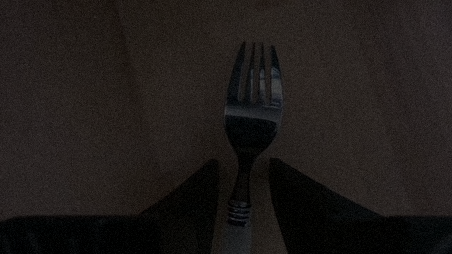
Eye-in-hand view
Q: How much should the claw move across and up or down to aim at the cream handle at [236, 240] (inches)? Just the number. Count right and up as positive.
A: [-0.2, -0.6]
